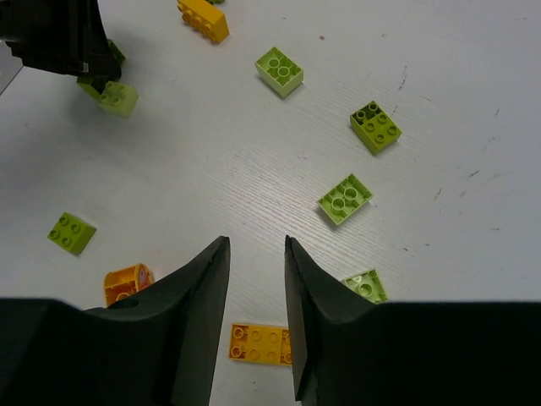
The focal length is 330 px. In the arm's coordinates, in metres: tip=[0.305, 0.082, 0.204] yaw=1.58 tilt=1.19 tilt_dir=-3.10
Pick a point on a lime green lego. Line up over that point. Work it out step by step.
Lime green lego: pixel (72, 233)
Going straight down, the gripper lands at: (277, 280)
Offset right in the image ≈ -0.214 m
Offset up in the image ≈ 0.046 m
Image right, in the arm's axes = (cos(yaw), sin(yaw)) = (cos(1.58), sin(1.58)) = (-0.009, 1.000)
Image up, in the arm's axes = (-sin(yaw), cos(yaw)) = (-1.000, -0.009)
Move = offset right * image right + offset up * image up = -0.214 * (-0.009, 1.000) + 0.046 * (-1.000, -0.009) = (-0.044, -0.214) m
Goal = tip + move = (0.305, 0.082) + (-0.044, -0.214) = (0.261, -0.132) m
Distance to move = sqrt((-0.044)^2 + (-0.214)^2) = 0.218 m
Already lined up (within 0.02 m)? 0.218 >= 0.02, so no
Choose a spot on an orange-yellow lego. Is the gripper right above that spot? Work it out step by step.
Orange-yellow lego: pixel (264, 344)
Going straight down, the gripper lands at: (277, 280)
Offset right in the image ≈ -0.012 m
Offset up in the image ≈ -0.058 m
Image right, in the arm's axes = (cos(yaw), sin(yaw)) = (cos(1.58), sin(1.58)) = (-0.009, 1.000)
Image up, in the arm's axes = (-sin(yaw), cos(yaw)) = (-1.000, -0.009)
Move = offset right * image right + offset up * image up = -0.012 * (-0.009, 1.000) + (-0.058) * (-1.000, -0.009) = (0.058, -0.011) m
Goal = tip + move = (0.305, 0.082) + (0.058, -0.011) = (0.363, 0.071) m
Distance to move = sqrt(0.058^2 + (-0.011)^2) = 0.059 m
Lined up (within 0.02 m)? 0.059 >= 0.02, so no
